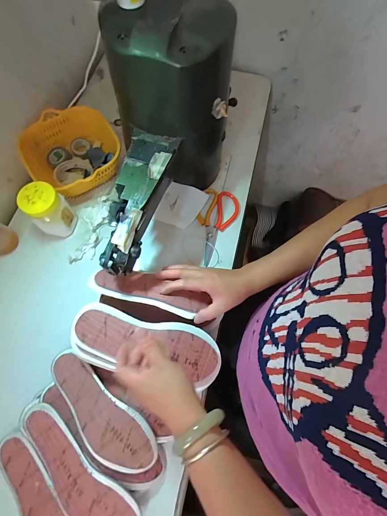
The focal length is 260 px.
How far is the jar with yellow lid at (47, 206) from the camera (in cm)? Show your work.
Opposite edges: (24, 186), (72, 233)
True span ≈ 14.4 cm
Span in the image = √((72 − 24)² + (233 − 186)²) = 67 px
Distance from the camera = focal length × true span / span in the image = 260 × 14.4 / 67 = 55.9 cm
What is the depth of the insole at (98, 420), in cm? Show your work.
Opposite edges: (51, 367), (153, 464)
True span ≈ 24.4 cm
Span in the image = √((153 − 51)² + (464 − 367)²) = 141 px
Distance from the camera = focal length × true span / span in the image = 260 × 24.4 / 141 = 45.0 cm
